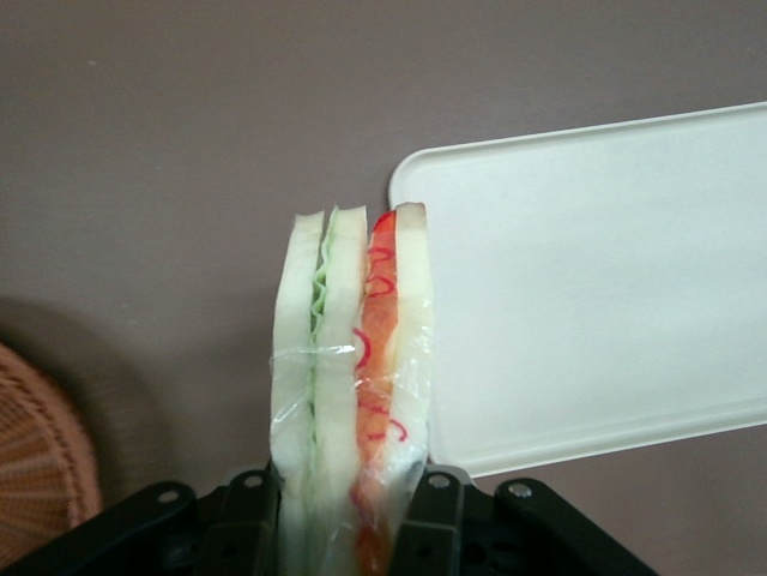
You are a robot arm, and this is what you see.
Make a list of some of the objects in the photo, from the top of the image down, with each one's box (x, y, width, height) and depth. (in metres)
1. white rectangular tray: [389, 103, 378, 372], 0.384 m
2. brown wicker basket: [0, 346, 101, 222], 0.354 m

